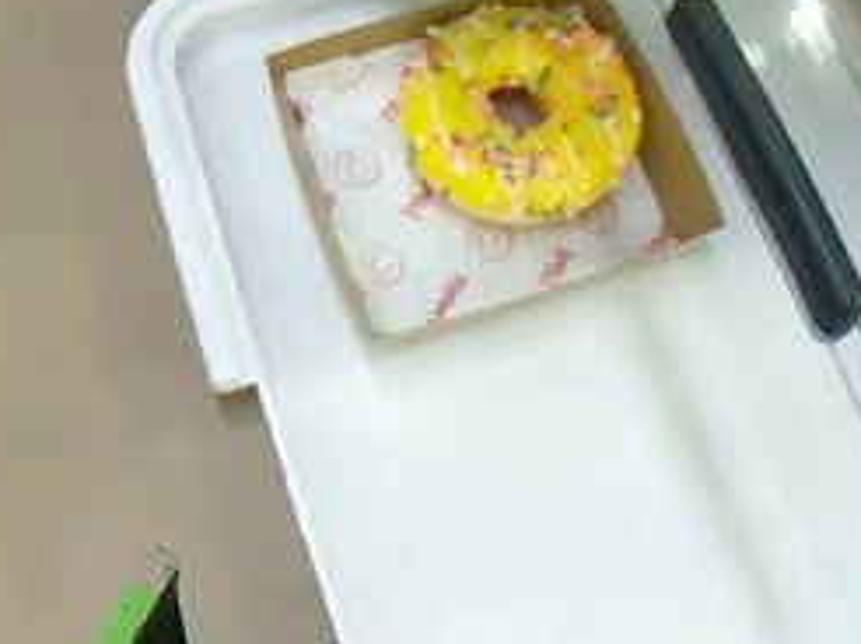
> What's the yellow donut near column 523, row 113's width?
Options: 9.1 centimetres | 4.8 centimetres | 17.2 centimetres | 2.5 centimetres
9.1 centimetres
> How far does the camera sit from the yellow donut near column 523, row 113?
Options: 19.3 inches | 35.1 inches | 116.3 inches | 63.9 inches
19.3 inches
